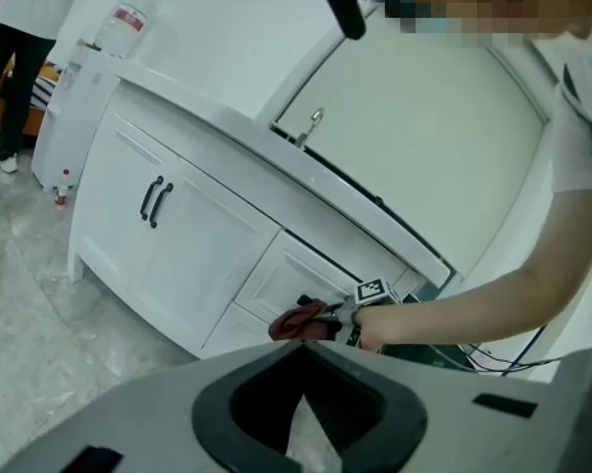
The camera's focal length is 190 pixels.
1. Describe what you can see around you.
I see a tilted view of a room with a long white cabinet, a pale countertop with a metal faucet, and a grey floor. A person's arm reaches in from the right, holding a device with a black-and-white marker near a dark reddish cloth. Someone else is partly visible at the upper left.
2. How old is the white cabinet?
Can't tell from the photo.
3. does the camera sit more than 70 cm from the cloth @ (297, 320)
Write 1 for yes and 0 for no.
0
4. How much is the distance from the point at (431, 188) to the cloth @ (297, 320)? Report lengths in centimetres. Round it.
107 cm
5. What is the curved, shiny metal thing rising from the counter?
It is a faucet.
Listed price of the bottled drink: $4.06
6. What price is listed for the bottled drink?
$4.06
